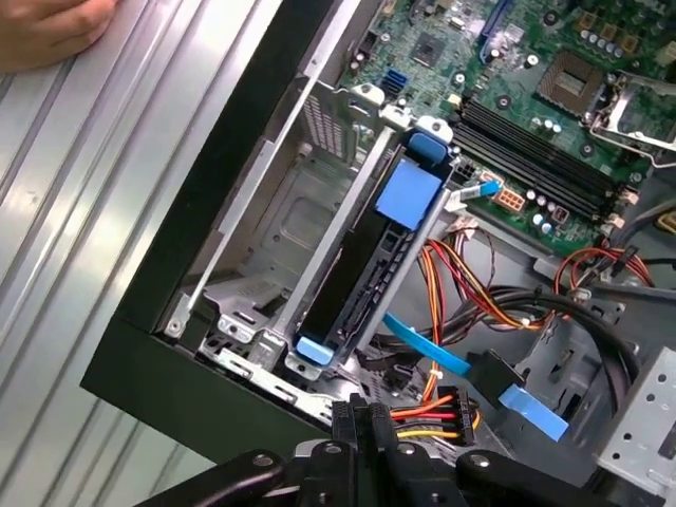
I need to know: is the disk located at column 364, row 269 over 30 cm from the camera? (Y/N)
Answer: N.
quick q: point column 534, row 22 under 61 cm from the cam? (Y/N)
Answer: Y.
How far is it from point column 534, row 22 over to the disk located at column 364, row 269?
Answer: 27 cm.
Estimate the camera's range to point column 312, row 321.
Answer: 20 cm.
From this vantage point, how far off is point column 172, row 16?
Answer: 35 cm.
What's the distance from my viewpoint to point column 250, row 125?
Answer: 17 cm.
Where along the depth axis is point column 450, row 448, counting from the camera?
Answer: 17 cm.
